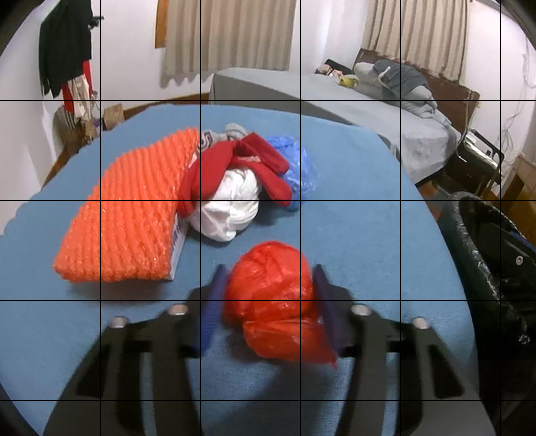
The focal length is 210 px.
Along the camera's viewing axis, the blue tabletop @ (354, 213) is 7.9in out.
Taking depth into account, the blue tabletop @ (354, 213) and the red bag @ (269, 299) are 5.7in apart.
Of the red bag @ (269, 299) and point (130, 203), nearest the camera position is the red bag @ (269, 299).
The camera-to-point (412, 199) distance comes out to 9.3in.
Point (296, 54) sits 89.0in from the camera.
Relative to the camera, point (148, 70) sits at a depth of 60.2in.
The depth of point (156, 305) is 4.6in.
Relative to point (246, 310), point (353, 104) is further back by 30.1in.
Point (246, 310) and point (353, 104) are 41.5in apart.
